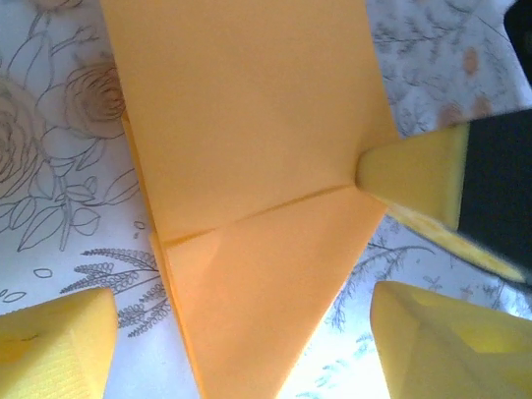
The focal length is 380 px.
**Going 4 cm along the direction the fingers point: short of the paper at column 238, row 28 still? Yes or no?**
yes

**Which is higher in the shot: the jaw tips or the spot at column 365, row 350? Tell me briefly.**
The jaw tips are higher in the shot.

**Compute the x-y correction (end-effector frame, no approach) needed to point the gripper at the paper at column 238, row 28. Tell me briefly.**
The offset is 0.1 cm left and 5.5 cm up.

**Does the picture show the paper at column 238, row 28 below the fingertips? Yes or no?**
No.

